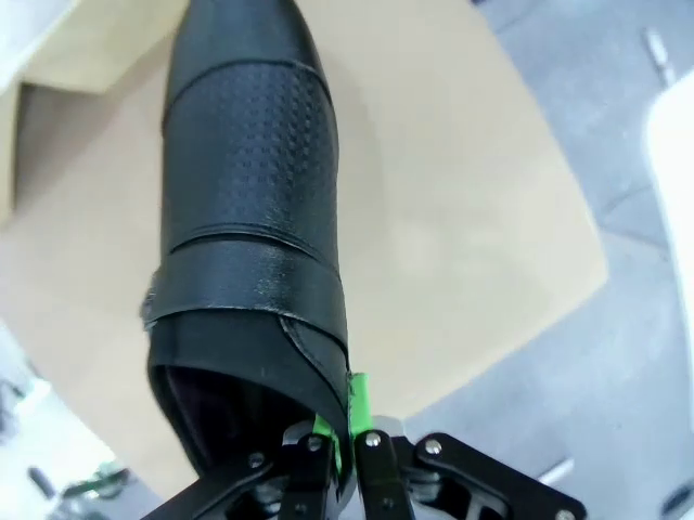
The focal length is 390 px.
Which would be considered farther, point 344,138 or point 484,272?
point 484,272

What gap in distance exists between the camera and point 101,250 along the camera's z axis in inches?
12.69

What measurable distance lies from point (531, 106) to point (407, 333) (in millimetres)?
226

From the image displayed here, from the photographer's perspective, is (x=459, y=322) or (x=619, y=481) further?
(x=619, y=481)

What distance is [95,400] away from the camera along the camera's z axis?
1.237ft

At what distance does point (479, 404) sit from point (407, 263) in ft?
4.214

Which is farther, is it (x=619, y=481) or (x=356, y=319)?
(x=619, y=481)

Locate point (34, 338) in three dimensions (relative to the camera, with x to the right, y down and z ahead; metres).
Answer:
(-0.365, 0.080, 0.355)

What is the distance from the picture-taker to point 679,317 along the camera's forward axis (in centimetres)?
131.1

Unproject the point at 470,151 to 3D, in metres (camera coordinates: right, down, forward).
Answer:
(0.099, -0.096, 0.299)

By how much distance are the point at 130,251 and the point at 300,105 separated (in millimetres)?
270

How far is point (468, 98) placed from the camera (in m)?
0.287

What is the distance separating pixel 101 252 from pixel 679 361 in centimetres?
215.0

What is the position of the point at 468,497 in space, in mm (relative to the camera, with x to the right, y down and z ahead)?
(31, 58, 86)

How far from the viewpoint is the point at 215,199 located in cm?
11.3

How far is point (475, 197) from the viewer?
1.020 feet

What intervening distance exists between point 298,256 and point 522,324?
297 mm

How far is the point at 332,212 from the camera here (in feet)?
0.440

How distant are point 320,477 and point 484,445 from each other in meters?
1.636

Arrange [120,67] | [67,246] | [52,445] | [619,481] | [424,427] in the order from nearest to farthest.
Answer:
[120,67] < [67,246] < [52,445] < [424,427] < [619,481]

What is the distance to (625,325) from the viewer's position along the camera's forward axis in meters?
1.325

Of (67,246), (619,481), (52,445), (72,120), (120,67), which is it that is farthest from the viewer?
(619,481)

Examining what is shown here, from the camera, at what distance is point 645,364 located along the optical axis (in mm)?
1376
